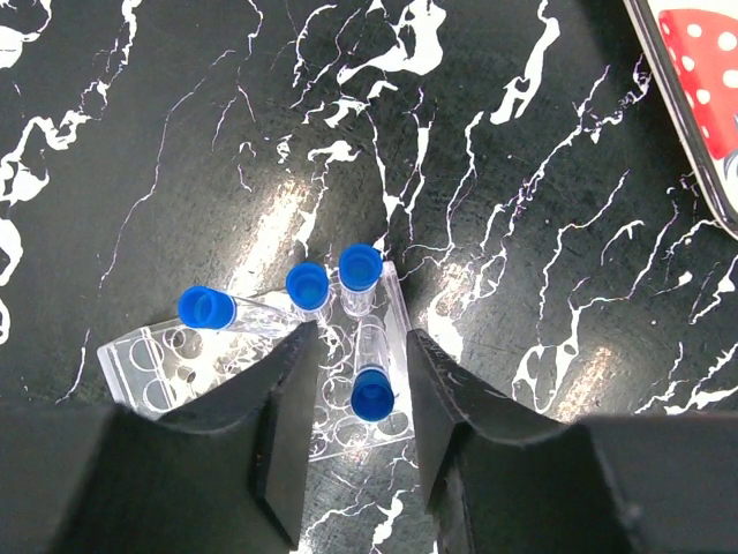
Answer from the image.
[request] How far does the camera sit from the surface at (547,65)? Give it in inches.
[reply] Close to 8.1 in.
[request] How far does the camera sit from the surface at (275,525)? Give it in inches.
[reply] Close to 3.2 in.
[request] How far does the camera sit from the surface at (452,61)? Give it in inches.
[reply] Close to 8.1 in.
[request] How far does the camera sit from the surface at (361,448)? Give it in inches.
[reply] Close to 9.2 in.
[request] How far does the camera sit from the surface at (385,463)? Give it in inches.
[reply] Close to 9.3 in.
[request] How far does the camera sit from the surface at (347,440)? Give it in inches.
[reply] Close to 9.2 in.
